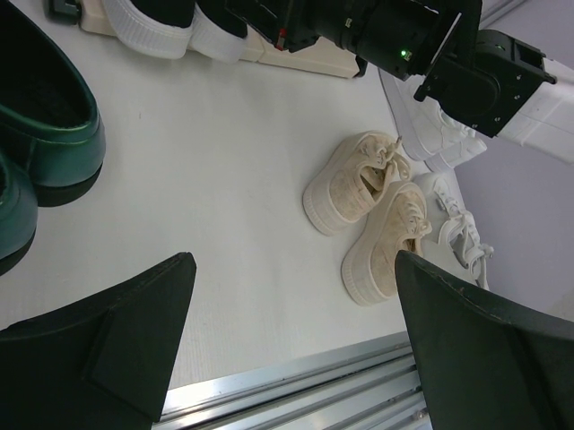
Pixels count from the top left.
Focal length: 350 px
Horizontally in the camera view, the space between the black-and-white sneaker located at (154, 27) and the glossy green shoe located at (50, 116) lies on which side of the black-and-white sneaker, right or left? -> Left
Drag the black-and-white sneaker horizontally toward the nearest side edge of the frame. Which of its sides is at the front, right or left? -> Left
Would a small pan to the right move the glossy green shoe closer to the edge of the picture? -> Yes
